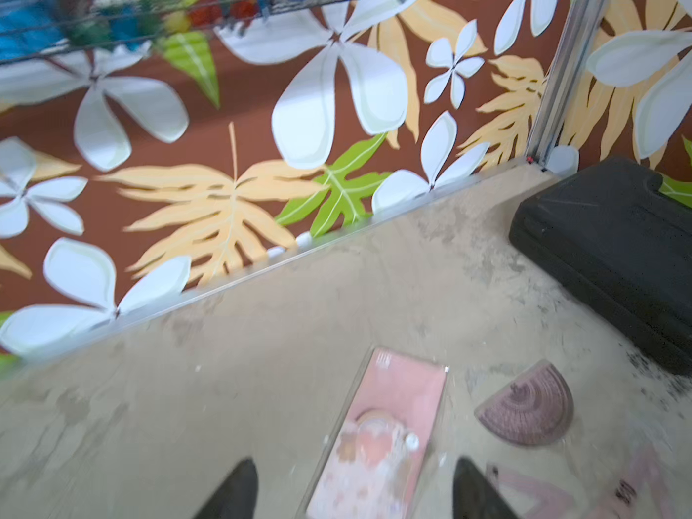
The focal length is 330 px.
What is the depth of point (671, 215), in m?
0.372
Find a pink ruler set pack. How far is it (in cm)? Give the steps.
Position in the image: (365, 489)
Endpoints: (335, 439), (422, 464)
Apparent span = sqrt((422 - 335)**2 + (464 - 439)**2) = 91 px
Actual span ~ 8.2 cm
Distance = focal length * actual span / apparent span = 330 * 8.2 / 91 = 29.7 cm
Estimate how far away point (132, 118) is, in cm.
31.9
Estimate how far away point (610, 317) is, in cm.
35.9
